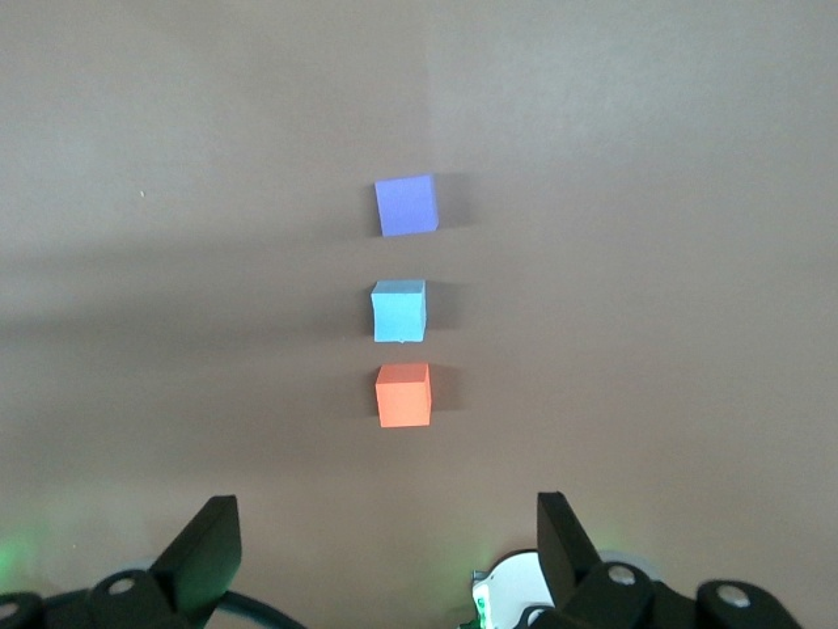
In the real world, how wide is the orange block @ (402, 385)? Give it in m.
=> 0.065 m.
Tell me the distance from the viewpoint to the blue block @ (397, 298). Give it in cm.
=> 58.8 cm.
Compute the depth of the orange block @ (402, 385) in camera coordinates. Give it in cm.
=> 62.3 cm.
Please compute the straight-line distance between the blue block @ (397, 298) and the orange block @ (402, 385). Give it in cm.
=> 11.2 cm.
